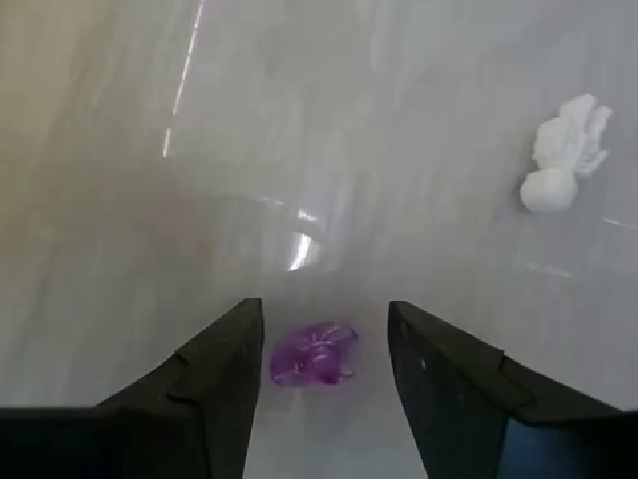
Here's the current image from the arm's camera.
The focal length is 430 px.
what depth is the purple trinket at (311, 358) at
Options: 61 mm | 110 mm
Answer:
110 mm
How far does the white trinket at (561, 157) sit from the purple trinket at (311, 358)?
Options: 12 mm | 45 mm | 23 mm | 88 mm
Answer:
88 mm
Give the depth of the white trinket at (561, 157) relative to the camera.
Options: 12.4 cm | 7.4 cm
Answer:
12.4 cm
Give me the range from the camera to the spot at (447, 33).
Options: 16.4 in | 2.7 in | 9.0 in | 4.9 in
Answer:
4.9 in
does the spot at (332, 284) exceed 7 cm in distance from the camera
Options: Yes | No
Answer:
Yes
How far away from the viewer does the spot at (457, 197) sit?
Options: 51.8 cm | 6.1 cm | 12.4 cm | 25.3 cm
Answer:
12.4 cm
